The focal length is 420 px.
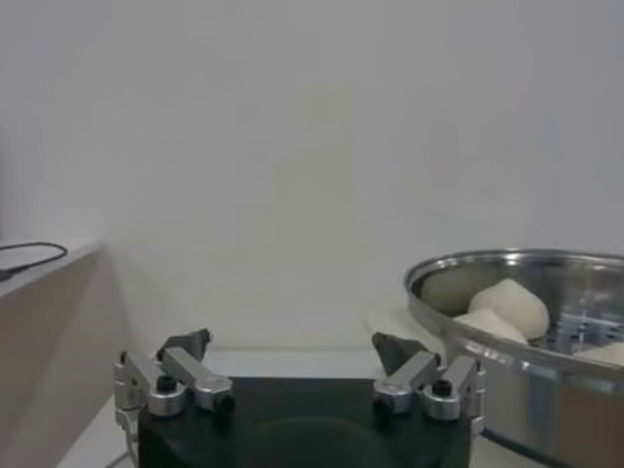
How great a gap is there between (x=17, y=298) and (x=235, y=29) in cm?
60.8

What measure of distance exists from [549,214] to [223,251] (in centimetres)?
52.2

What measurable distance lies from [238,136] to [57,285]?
419 millimetres

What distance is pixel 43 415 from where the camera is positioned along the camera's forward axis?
75.6 centimetres

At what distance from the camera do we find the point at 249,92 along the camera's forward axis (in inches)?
26.34

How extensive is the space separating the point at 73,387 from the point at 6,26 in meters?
0.65

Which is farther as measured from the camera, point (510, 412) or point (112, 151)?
point (112, 151)

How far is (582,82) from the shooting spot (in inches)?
25.63

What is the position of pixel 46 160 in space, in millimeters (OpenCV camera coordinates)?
(-459, -126, 682)

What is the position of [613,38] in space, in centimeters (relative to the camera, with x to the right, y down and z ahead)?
(43.2, -28.1, 63.8)

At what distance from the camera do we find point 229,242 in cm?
70.1

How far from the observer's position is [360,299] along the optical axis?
714 millimetres

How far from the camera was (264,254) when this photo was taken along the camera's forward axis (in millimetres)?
703

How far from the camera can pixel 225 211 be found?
2.276 ft

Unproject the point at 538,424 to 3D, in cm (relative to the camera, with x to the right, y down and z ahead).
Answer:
(13.6, 11.5, 26.3)

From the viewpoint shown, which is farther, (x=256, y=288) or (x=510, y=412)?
(x=256, y=288)

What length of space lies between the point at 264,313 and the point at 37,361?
0.44 meters

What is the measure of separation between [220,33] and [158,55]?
10.8cm

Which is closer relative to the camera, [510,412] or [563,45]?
[510,412]

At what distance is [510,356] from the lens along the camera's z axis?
268 millimetres

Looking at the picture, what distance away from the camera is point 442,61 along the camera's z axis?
0.66 m
